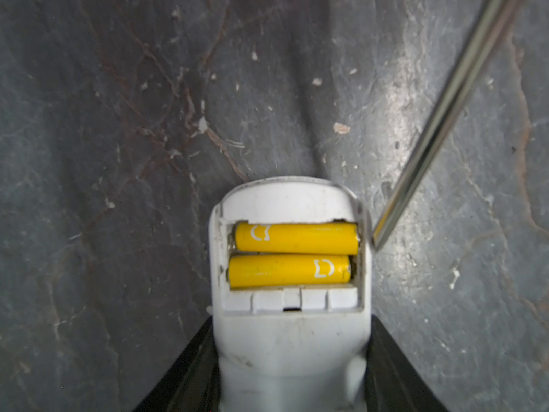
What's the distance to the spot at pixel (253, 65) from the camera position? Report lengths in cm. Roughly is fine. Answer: about 9 centimeters
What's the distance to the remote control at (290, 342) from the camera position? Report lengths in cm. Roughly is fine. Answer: about 8 centimeters
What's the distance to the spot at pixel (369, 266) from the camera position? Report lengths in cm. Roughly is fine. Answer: about 8 centimeters
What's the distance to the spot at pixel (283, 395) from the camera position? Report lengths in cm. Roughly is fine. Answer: about 8 centimeters
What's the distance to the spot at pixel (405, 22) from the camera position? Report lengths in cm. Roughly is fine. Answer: about 8 centimeters
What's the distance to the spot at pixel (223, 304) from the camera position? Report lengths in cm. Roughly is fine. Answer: about 8 centimeters
